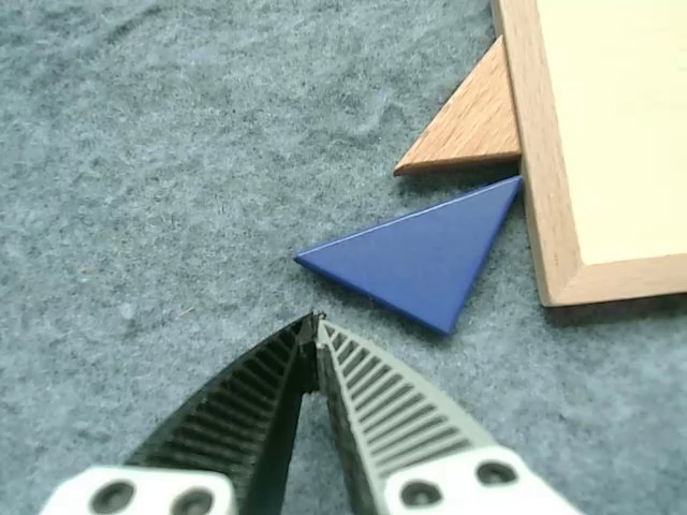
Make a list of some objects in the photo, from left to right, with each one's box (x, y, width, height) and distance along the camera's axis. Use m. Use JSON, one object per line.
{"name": "blue triangle block", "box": [295, 177, 226, 157], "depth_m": 0.130}
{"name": "wooden triangle block", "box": [394, 36, 127, 140], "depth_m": 0.132}

